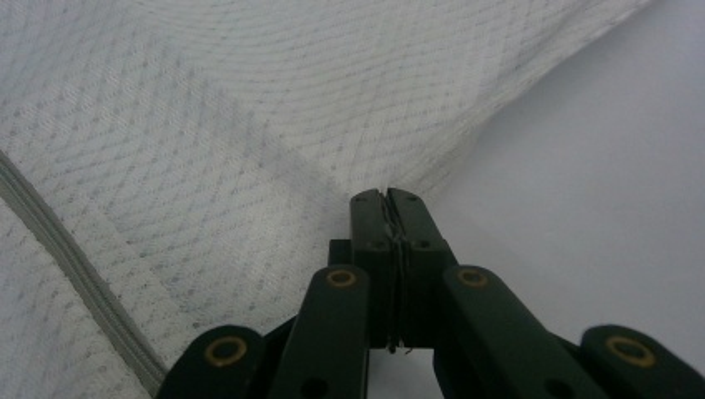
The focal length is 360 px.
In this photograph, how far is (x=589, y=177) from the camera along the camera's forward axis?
14.0cm

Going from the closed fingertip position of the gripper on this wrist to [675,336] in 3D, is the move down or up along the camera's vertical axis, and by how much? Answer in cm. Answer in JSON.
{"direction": "down", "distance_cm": 4.1}

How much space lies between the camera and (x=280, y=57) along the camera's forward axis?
0.552ft

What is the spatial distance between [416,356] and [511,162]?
8.2 centimetres

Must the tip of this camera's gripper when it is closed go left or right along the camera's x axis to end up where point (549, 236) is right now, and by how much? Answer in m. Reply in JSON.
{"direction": "right", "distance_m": 0.064}

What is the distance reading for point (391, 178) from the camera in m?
0.127

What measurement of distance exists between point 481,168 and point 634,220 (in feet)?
0.197

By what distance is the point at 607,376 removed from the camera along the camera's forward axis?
5.2 cm

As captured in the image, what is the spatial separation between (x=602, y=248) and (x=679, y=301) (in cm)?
3.1

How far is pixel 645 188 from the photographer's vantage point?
0.140 metres

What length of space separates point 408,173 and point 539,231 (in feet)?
0.177

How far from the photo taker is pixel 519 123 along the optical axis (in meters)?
0.149

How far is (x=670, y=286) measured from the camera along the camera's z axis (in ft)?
0.423

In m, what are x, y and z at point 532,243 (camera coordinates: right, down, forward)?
(0.066, 0.016, 0.131)

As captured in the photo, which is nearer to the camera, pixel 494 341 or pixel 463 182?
pixel 494 341

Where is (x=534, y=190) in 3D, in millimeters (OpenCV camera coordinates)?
(70, -3, 137)

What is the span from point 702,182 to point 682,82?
0.158ft

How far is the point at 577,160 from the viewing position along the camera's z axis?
5.60 inches

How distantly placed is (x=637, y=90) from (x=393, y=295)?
154 mm

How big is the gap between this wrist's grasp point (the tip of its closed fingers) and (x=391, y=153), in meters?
0.031

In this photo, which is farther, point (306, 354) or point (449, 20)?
point (449, 20)

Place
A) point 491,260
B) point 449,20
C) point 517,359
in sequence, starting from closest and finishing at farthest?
point 517,359 → point 491,260 → point 449,20

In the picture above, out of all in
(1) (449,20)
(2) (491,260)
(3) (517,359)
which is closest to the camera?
(3) (517,359)

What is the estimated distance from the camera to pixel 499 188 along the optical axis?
138mm

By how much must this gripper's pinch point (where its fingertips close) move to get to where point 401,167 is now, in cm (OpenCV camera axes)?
(0.9, -1.8, 1.6)

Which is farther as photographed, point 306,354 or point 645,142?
point 645,142

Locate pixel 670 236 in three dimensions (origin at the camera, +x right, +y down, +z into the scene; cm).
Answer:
(11.9, 1.4, 13.4)
